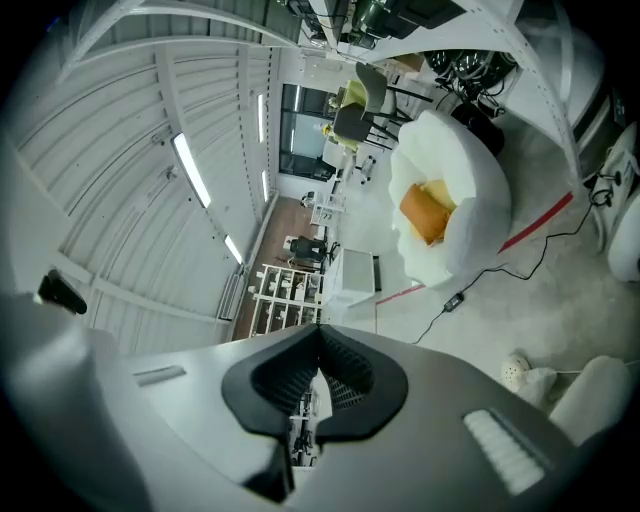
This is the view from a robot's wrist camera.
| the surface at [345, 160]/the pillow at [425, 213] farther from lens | The surface at [345, 160] |
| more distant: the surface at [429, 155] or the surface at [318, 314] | The surface at [318, 314] |
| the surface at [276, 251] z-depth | 5.32 meters |
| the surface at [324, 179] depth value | 6.02 meters |
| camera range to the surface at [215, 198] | 2.73 meters |
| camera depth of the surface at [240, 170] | 3.43 meters |
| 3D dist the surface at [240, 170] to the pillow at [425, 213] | 4.28 meters |
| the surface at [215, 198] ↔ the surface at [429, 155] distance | 3.55 meters |
